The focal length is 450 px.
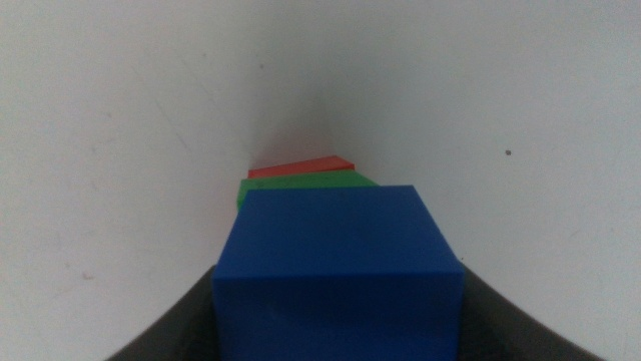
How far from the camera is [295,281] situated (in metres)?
0.092

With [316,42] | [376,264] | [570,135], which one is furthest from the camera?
[570,135]

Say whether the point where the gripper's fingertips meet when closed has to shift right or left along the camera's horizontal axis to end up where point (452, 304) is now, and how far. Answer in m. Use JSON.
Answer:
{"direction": "right", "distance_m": 0.024}

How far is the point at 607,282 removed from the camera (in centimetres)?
28.1

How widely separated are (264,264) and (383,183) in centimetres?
16.6

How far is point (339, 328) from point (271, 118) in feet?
0.546

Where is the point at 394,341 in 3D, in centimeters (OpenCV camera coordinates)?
(1.5, 3.4, 9.6)

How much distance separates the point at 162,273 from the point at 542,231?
0.725ft

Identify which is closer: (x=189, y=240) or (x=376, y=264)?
(x=376, y=264)

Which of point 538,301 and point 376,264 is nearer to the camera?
point 376,264

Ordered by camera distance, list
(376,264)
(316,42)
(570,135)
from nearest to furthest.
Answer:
1. (376,264)
2. (316,42)
3. (570,135)

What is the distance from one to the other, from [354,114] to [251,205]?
0.126 m

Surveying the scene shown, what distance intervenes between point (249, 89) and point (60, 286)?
0.148 m

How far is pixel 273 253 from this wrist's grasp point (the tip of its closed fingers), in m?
0.025

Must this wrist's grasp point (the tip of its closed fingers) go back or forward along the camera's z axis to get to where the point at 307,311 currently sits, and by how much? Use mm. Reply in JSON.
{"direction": "back", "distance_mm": 26}

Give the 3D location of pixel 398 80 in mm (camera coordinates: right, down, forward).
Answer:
(40, -56, 248)

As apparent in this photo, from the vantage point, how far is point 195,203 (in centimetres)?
24.7

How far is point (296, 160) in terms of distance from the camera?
24.9 centimetres

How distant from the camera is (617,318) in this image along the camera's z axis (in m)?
0.286

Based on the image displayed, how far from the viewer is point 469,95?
254 mm

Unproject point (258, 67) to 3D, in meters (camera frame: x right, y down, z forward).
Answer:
(-0.035, -0.061, 0.239)

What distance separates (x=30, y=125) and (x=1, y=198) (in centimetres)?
4.1

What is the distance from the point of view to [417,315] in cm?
9.6

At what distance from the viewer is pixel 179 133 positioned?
0.788 ft

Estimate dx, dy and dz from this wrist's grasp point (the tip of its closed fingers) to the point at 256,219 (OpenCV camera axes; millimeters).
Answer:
(-23, -19, 6)

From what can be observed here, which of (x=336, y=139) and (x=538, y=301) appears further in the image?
(x=538, y=301)

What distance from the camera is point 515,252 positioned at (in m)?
0.271
